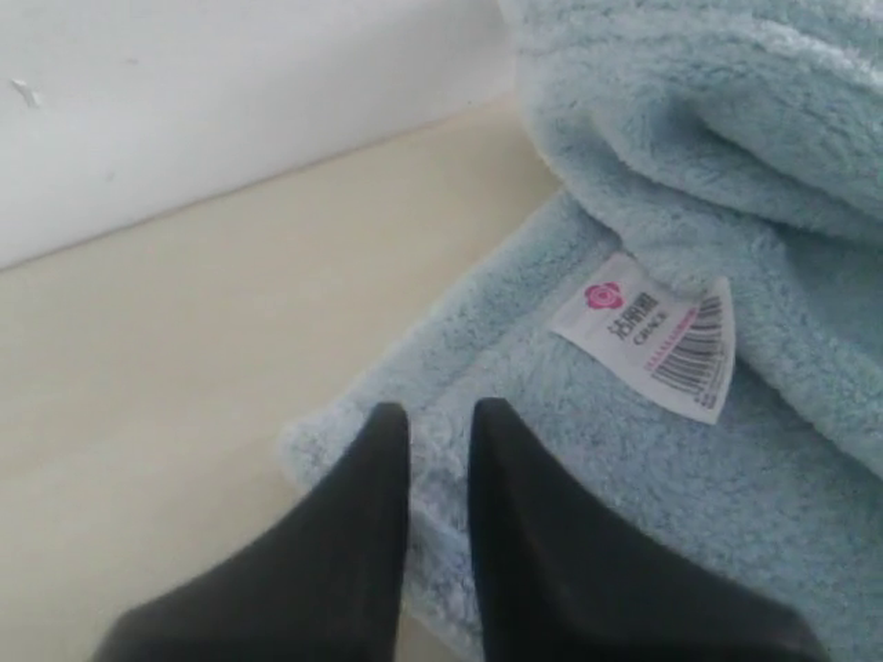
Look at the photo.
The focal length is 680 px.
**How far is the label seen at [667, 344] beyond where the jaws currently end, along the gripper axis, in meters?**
0.036 m.

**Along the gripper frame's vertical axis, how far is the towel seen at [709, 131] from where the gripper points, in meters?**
Up 0.056 m.

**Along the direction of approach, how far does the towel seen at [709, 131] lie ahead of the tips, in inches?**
1.4 in.

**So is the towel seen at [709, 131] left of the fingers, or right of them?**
Right.

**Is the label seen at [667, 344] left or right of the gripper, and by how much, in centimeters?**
Right 4.8 cm.

